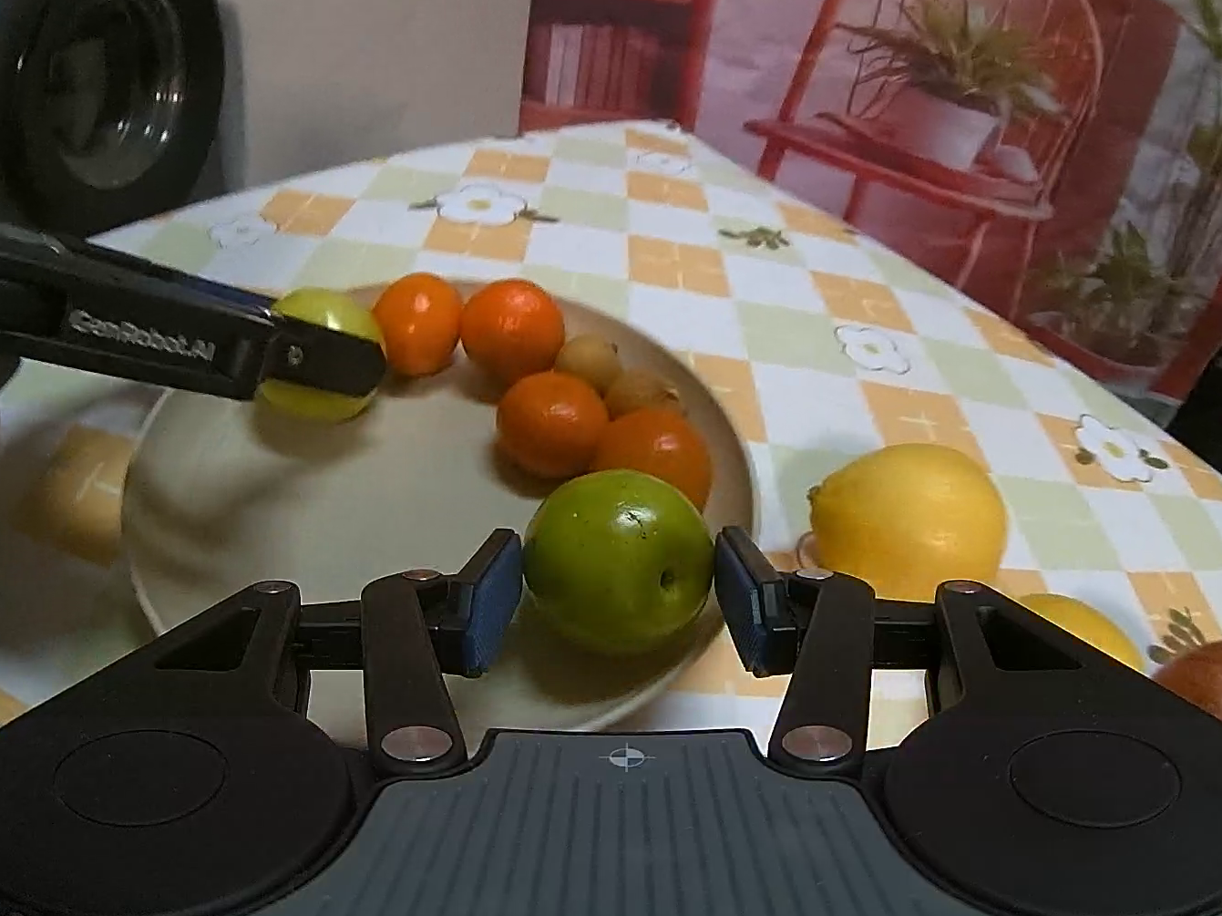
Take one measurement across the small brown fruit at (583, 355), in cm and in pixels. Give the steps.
Physical size ~ 2.3 cm
Endpoints: (564, 344), (618, 376)
Apparent size = sqrt((618 - 564)**2 + (376 - 344)**2) = 63 px
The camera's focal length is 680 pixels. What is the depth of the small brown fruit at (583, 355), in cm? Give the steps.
Depth = focal length * physical size / apparent size = 680 * 2.3 / 63 = 24.8 cm
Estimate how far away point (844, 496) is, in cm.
19.1
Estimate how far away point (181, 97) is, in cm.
87.9
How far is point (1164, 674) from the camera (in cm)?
14.5
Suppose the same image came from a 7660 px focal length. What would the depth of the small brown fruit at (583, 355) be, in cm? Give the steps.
Depth = focal length * physical size / apparent size = 7660 * 2.3 / 63 = 279.7 cm
